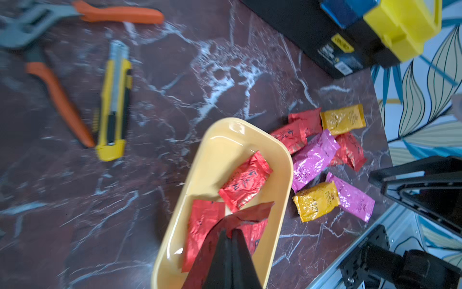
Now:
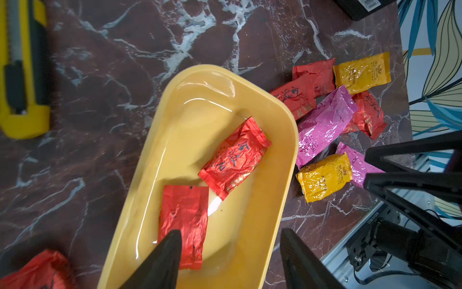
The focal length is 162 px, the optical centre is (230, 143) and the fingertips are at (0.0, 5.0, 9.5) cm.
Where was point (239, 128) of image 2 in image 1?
[249, 158]
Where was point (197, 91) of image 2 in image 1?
[219, 131]
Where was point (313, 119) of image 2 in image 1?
[305, 153]
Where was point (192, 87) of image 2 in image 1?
[217, 129]
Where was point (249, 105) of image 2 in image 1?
[256, 142]
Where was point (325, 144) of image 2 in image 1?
[315, 173]
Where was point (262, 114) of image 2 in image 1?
[266, 149]
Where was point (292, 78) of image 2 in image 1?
[288, 122]
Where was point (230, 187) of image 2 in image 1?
[241, 204]
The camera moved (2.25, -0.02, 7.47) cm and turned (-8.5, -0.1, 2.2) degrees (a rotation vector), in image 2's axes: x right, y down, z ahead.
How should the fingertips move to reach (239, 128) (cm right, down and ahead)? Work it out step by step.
In image 1: (249, 158)
Lens distortion: small
Corrected for the turn = (249, 158) rotated by (8.5, 0.1, -2.2) degrees = (249, 133)
Disparity in x = 249 - 239 = 10 px
Pixels from centre = 249 - 230 = 19 px
Depth = (focal length * move right - pixels from centre * move ahead) / disparity = (162 * 2.25 - 19 * 7.47) / 10 = (364.5 - 141.93) / 10 = 222.57 / 10 = 22.3 cm
Right of the camera = (x - centre x) * depth / focal length = (239 - 230) * 22.3 / 162 = 1.2 cm
Down from the camera = (y - centre y) * depth / focal length = (128 - 143) * 22.3 / 162 = -2.1 cm
Offset = (right, down, depth) - fingertips = (1.2, -2.1, 22.3) - (0.0, 5.0, 9.5) = (1.2, -7.1, 12.8) cm
Would closing now pinch that exact spot? no
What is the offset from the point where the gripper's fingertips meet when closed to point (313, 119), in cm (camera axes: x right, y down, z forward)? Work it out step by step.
In image 1: (305, 153)
Lens distortion: small
Corrected for the turn = (305, 153) rotated by (8.5, 0.1, -2.2) degrees = (305, 126)
Disparity in x = 305 - 313 = -8 px, too small to triangulate
Depth by eye ≈ 25.7 cm
Right of the camera ≈ 13.3 cm
Down from the camera ≈ -3.6 cm
Offset = (right, down, depth) - fingertips = (13.3, -3.6, 25.7) - (0.0, 5.0, 9.5) = (13.3, -8.6, 16.2) cm
Would closing now pinch that exact spot? no
